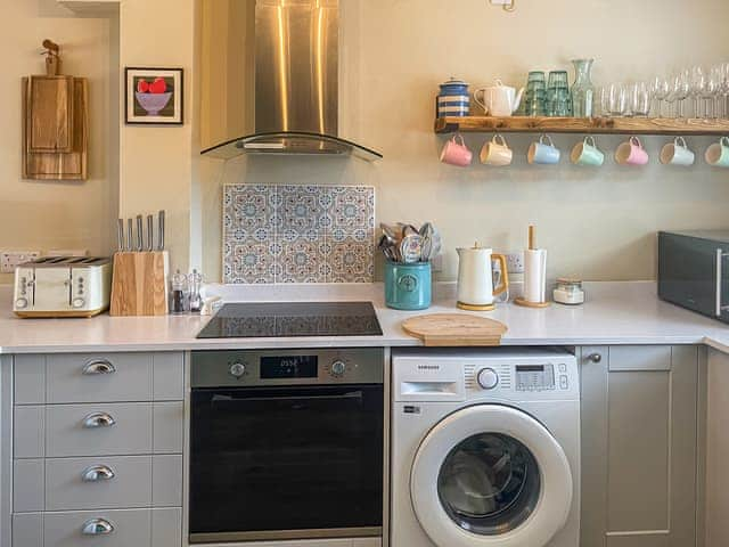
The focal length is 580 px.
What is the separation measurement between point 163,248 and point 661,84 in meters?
2.18

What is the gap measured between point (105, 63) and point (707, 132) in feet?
8.11

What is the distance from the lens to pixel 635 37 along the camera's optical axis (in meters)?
2.53

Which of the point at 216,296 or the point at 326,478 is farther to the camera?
the point at 216,296

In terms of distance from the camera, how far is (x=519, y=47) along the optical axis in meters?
2.51

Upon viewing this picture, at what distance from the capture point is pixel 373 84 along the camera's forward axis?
2.47 m

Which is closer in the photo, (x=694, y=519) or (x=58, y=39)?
(x=694, y=519)

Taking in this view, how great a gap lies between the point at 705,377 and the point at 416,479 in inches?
40.3

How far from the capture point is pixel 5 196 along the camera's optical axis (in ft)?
7.70

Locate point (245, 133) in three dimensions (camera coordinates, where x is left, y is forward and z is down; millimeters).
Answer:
(501, 2432, -587)

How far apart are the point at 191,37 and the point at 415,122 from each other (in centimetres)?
96

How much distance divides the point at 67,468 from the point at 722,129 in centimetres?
267

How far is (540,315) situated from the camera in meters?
2.23

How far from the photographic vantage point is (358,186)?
98.2 inches

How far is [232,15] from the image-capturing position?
2398 millimetres

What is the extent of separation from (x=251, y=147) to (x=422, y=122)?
2.52 feet

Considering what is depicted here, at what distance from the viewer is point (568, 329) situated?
6.45 feet

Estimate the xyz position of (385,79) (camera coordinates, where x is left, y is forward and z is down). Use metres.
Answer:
(-0.09, 2.47, -0.83)

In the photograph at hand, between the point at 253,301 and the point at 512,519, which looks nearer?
the point at 512,519

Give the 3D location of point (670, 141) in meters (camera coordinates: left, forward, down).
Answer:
(-1.35, 2.55, -0.58)

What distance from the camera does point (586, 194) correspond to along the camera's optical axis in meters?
2.56
